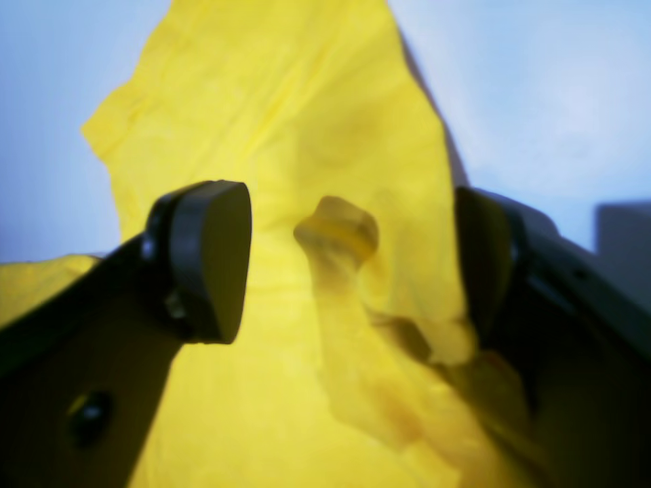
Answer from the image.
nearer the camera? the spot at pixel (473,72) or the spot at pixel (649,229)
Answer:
the spot at pixel (649,229)
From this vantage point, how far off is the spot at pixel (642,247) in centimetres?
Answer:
~8.5 cm
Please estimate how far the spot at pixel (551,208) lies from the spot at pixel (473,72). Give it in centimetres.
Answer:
~4.4 cm
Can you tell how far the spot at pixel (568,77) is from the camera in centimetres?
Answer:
~9.0 cm
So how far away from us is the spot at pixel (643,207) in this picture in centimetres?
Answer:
~8.4 cm
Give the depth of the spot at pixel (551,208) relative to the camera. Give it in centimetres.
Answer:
~9.6 cm
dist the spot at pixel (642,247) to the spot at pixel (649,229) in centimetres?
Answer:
~0.4 cm
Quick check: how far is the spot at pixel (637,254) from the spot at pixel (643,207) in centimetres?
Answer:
~1.1 cm
